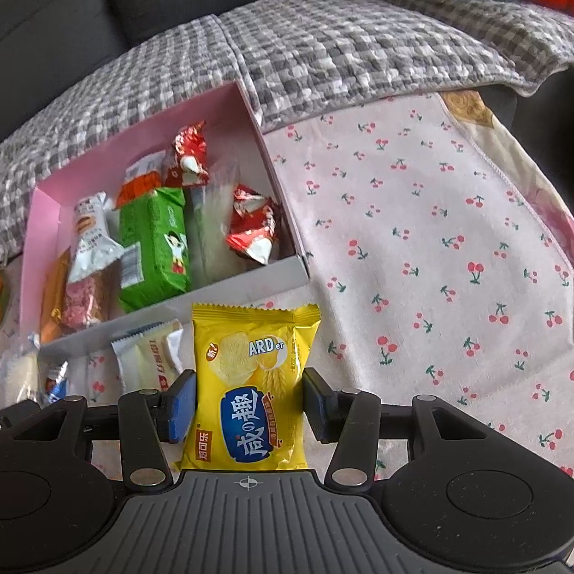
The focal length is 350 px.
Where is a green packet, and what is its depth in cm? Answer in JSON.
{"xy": [155, 263], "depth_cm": 23.3}
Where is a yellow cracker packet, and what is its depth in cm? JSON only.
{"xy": [250, 352], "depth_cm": 13.7}
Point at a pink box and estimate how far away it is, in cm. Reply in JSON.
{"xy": [232, 133], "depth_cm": 30.4}
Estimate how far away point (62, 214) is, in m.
0.35
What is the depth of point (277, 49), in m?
0.34
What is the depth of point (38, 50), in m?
0.58
